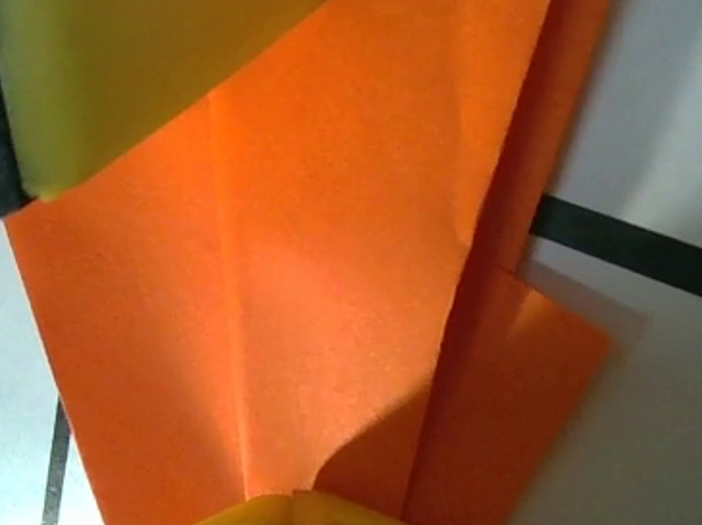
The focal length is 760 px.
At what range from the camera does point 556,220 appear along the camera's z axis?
74 mm

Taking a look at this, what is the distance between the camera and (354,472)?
0.287ft

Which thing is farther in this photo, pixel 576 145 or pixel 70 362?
pixel 70 362

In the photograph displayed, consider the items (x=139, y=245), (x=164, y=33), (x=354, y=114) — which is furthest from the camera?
(x=139, y=245)

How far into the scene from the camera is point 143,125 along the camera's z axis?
0.198 feet

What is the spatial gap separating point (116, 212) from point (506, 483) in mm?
61

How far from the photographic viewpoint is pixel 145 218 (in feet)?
0.326

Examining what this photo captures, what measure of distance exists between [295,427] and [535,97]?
0.152 feet

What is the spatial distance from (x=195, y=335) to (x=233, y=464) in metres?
0.018

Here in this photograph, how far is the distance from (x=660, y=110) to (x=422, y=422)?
0.125ft

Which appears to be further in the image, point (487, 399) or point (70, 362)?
point (70, 362)

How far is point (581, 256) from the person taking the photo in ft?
0.240

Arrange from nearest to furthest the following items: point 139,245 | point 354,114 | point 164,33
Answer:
1. point 164,33
2. point 354,114
3. point 139,245

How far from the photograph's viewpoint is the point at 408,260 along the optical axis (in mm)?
79

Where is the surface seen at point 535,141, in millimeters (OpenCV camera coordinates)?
(17, -11, 72)

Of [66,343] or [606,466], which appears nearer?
[606,466]

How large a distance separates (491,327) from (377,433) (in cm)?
1.8

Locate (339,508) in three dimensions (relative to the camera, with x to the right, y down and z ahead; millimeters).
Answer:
(-1, 28, 86)

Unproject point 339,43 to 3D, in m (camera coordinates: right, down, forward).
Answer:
(-0.001, -0.023, 0.079)

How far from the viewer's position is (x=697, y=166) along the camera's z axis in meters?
0.067

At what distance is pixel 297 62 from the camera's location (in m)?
0.081

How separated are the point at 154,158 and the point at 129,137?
38mm

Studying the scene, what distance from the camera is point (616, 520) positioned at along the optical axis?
0.075 metres
